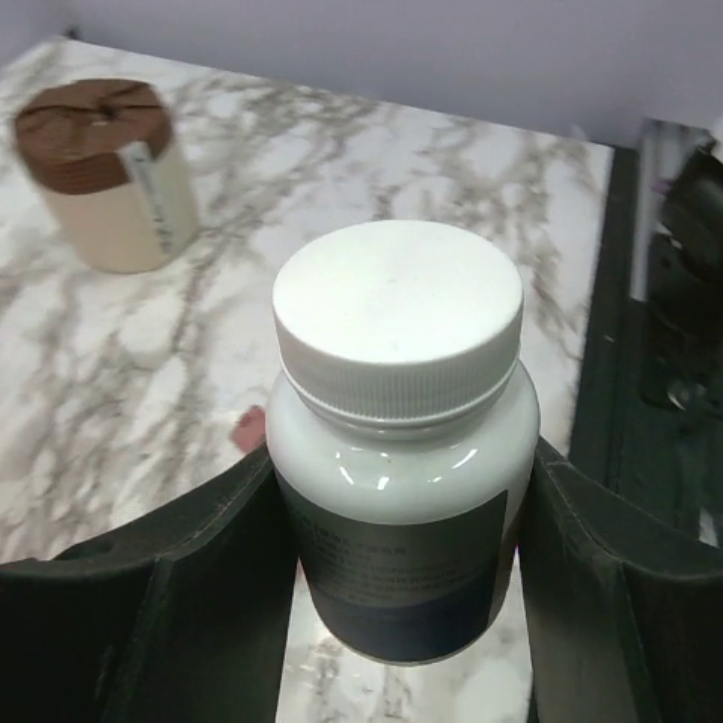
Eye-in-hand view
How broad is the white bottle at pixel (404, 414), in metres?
0.046
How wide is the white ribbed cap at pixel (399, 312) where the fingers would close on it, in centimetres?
3.5
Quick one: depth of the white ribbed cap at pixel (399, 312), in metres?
0.084
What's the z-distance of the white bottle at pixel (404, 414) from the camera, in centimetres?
8.2
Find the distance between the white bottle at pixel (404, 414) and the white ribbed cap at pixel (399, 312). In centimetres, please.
1.5
